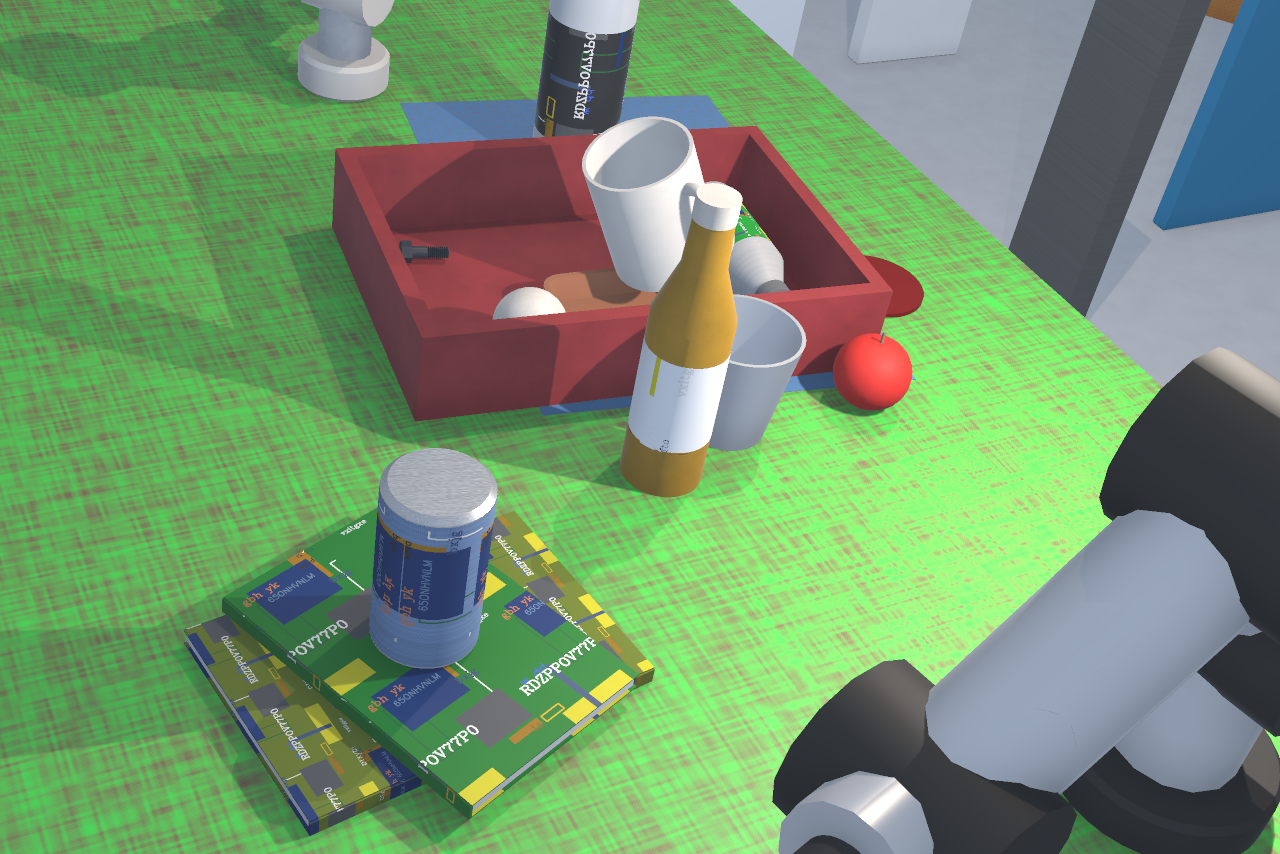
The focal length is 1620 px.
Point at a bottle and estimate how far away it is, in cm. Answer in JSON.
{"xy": [685, 355], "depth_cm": 107.5}
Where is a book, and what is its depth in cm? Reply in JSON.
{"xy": [440, 710], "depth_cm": 93.9}
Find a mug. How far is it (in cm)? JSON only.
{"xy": [649, 211], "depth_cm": 122.4}
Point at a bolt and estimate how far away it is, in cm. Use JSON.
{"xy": [421, 251], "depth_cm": 132.2}
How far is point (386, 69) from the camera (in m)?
1.531
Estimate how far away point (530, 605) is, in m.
1.016
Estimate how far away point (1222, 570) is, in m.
0.785
